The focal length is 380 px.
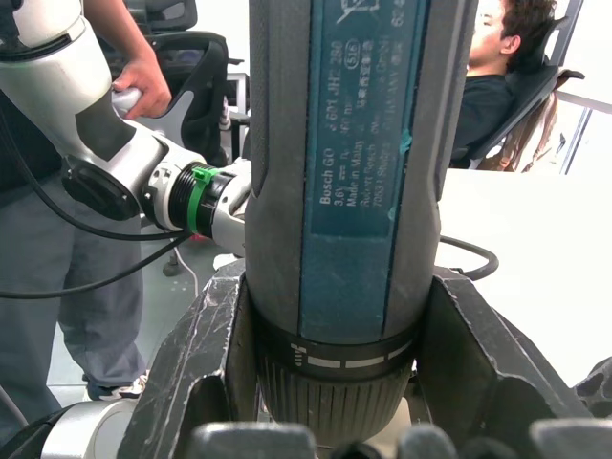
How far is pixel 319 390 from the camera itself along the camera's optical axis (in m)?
0.075

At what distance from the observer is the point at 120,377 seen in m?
0.843

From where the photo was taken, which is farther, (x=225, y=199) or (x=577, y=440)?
(x=225, y=199)

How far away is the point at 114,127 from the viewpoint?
0.272 m

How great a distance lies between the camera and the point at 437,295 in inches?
2.82

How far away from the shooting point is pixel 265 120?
0.061 meters

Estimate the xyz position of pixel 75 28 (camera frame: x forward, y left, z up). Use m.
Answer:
(0.229, 0.143, 0.123)

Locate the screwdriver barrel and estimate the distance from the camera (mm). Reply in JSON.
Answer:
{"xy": [348, 172], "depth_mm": 60}

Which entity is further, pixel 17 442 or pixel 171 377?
pixel 17 442

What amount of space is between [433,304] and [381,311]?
0.012m

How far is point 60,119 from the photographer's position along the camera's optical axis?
249mm

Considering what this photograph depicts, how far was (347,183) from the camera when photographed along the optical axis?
6.0 centimetres

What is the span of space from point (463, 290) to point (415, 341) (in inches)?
0.61

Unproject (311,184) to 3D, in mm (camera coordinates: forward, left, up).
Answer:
(61, -1, 7)

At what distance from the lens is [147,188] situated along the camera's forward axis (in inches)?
11.22

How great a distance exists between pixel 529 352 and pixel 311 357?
37 millimetres

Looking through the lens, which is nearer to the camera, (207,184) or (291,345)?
(291,345)

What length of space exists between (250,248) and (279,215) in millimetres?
11
